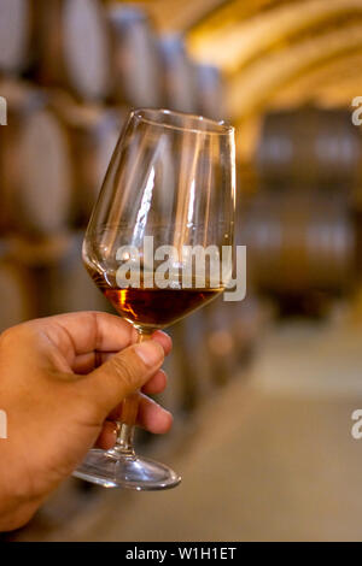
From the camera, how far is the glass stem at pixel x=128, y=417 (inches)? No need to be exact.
25 inches

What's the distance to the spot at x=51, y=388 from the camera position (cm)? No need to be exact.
59 centimetres

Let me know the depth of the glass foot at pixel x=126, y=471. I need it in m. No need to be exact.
0.63 metres

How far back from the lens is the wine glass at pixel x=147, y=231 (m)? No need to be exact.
0.63 metres

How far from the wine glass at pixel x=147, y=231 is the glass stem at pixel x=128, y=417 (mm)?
95 millimetres

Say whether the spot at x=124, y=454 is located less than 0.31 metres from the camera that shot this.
No

